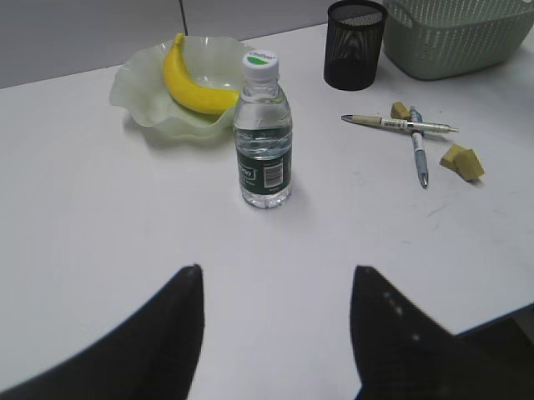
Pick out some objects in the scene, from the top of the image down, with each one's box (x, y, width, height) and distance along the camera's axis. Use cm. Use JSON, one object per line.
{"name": "green plastic basket", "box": [384, 0, 150, 80], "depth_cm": 55.6}
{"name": "black mesh pen holder", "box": [324, 0, 63, 91], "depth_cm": 53.5}
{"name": "yellow banana", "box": [163, 33, 76, 81], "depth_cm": 55.8}
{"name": "pale green bowl", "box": [109, 36, 145, 102], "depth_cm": 57.5}
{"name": "clear plastic water bottle", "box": [234, 50, 58, 158], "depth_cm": 37.1}
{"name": "yellow block", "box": [390, 102, 20, 18], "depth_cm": 53.4}
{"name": "pen", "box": [410, 106, 19, 82], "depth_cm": 51.3}
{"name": "pen", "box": [341, 115, 118, 18], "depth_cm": 52.5}
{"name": "yellow block", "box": [440, 144, 26, 28], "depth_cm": 48.2}
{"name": "yellow block", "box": [454, 149, 31, 32], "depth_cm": 45.9}

